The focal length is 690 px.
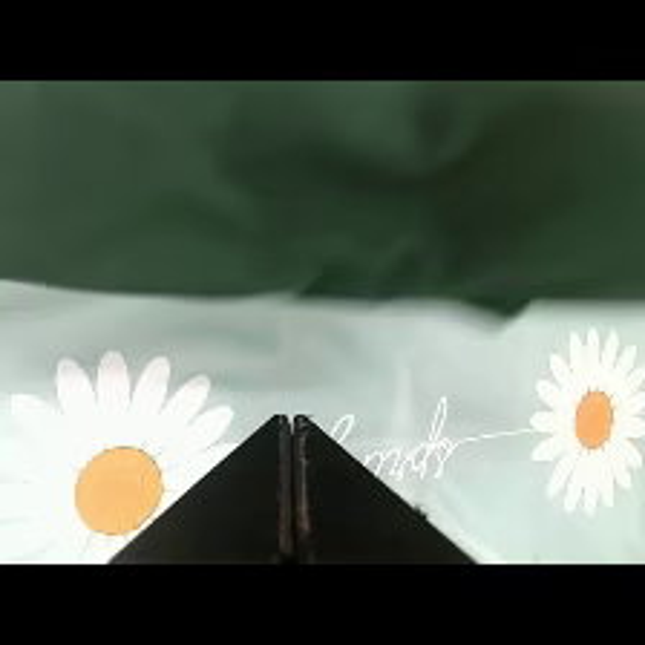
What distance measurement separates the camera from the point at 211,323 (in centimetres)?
31.9

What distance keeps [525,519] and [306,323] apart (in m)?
0.200

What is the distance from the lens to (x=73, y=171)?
284 mm

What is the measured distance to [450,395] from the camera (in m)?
0.394

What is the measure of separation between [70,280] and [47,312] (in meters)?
0.016

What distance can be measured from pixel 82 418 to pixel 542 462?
28.6cm

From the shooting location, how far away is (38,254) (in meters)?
0.280

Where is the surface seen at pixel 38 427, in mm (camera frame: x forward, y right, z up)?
(282, -107, -38)

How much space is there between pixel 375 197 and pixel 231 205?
0.084 m

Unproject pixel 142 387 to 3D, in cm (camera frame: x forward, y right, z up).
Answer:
(30.3, -6.9, -2.3)

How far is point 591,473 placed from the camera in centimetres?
45.8

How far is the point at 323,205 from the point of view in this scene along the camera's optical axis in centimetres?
34.7

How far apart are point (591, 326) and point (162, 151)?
0.303m

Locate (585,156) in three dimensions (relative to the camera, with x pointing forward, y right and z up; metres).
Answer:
(0.441, 0.182, 0.113)

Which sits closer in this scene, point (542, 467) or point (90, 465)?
point (90, 465)

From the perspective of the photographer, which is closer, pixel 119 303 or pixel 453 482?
pixel 119 303

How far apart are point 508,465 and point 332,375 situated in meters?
0.140

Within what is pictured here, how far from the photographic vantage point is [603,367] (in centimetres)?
46.0

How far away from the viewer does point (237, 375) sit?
326 millimetres

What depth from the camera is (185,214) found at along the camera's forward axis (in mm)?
310
